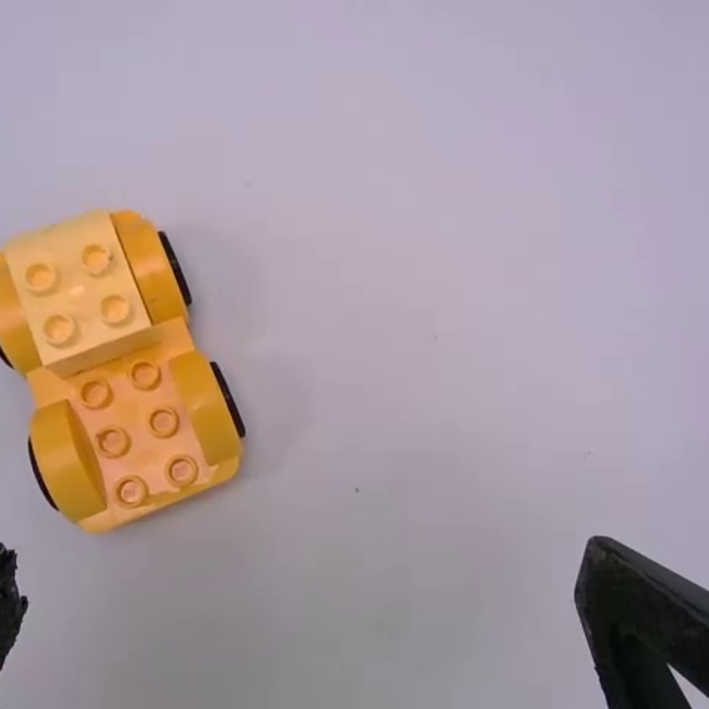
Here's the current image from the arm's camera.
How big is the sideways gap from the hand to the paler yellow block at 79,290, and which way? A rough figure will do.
Left: 0.06 metres.
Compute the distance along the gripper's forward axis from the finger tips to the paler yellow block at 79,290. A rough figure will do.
0.08 metres.
